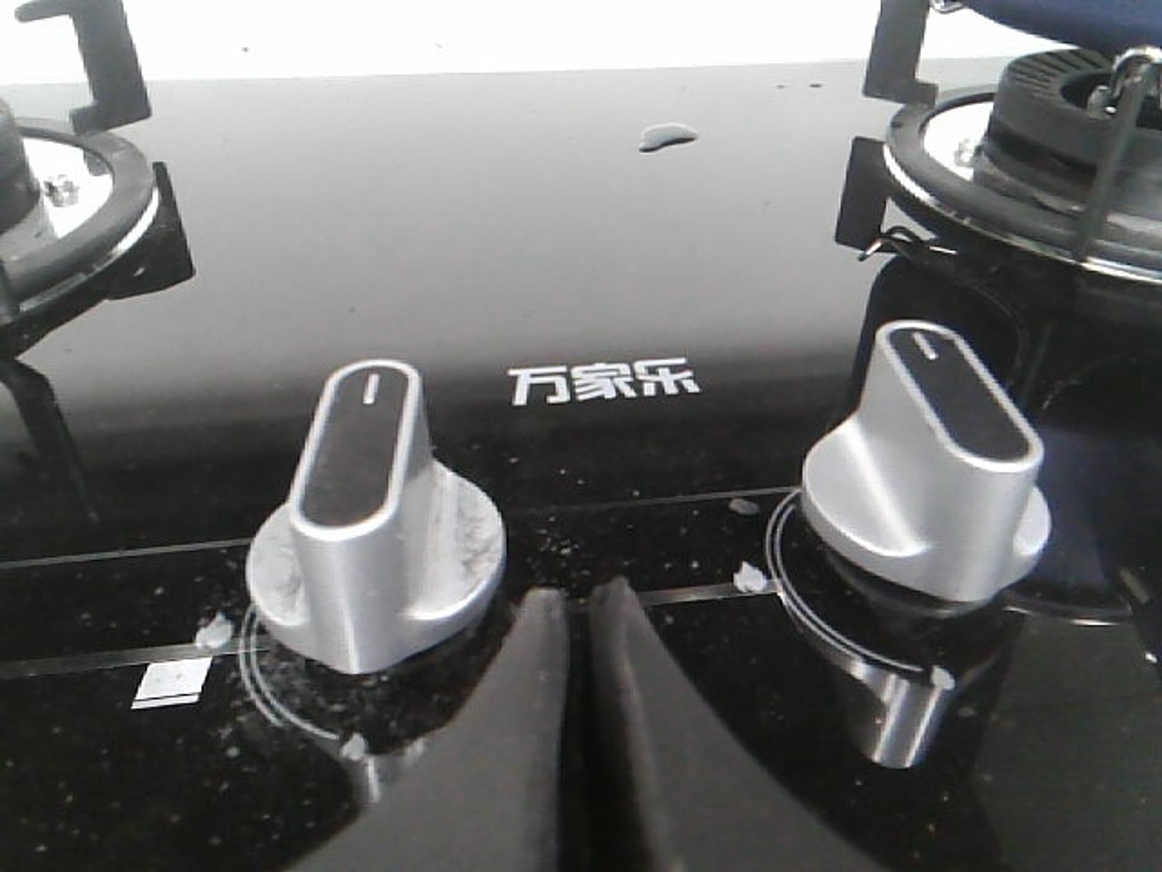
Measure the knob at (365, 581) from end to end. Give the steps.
Actual size: about 3.9 cm
Edges: (327, 666), (429, 443)
Size in pixels = sqrt((429 - 327)^2 + (666 - 443)^2) = 245 px
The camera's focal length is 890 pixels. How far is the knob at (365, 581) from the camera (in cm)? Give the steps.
Distance from the camera = focal length * actual size / size in pixels = 890 * 3.9 / 245 = 14.2 cm
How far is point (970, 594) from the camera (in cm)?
14.8
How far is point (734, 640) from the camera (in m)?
0.165
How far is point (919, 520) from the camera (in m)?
0.148
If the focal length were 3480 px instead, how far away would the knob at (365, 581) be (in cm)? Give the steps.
Distance from the camera = focal length * actual size / size in pixels = 3480 * 3.9 / 245 = 55.4 cm
